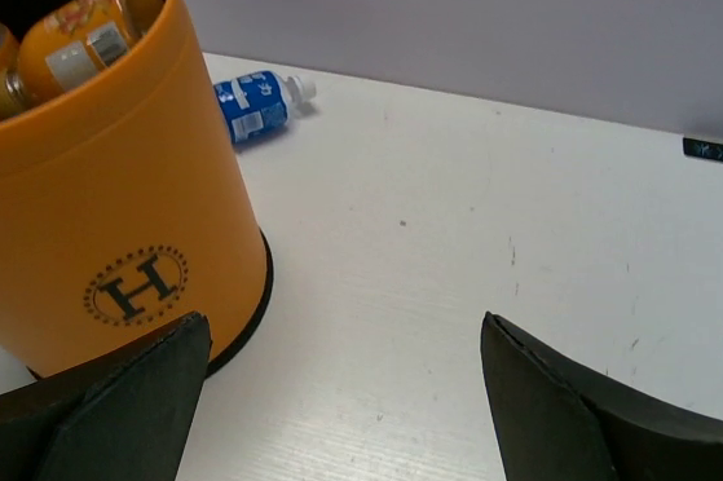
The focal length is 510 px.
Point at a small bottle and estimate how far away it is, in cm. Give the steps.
Position in the image: (256, 101)
Edge pixels: (259, 71), (278, 127)
Span in pixels = sqrt((278 - 259)**2 + (127 - 71)**2) = 59 px
Actual span ~ 6.2 cm
Depth = focal length * actual span / span in pixels = 510 * 6.2 / 59 = 53.6 cm
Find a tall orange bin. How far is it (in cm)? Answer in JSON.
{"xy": [104, 223], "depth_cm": 26.5}
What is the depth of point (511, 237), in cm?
49.5
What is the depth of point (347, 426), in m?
0.393
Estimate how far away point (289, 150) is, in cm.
57.1
